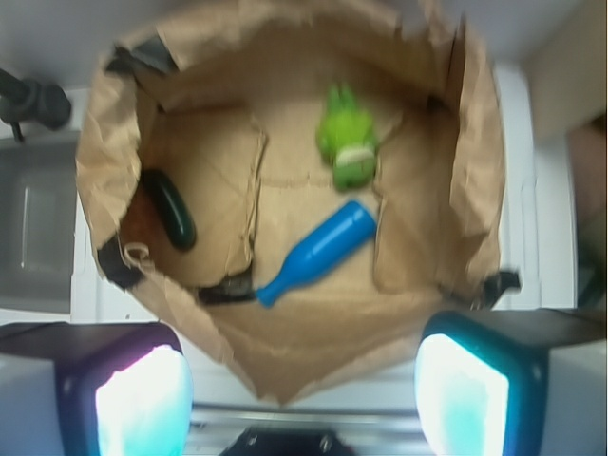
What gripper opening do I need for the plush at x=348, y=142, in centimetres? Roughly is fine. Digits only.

5

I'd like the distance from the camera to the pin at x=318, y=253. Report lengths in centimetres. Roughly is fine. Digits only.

25

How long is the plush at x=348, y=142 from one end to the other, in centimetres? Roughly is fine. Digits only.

9

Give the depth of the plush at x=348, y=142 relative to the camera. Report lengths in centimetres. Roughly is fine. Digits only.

25

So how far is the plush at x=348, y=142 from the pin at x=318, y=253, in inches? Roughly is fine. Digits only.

4

